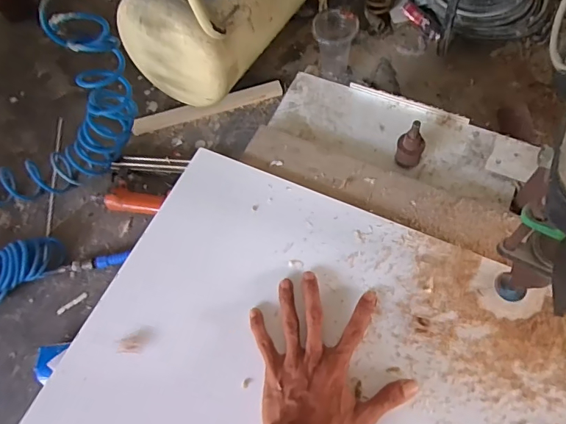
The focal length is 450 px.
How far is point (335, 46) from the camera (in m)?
0.885
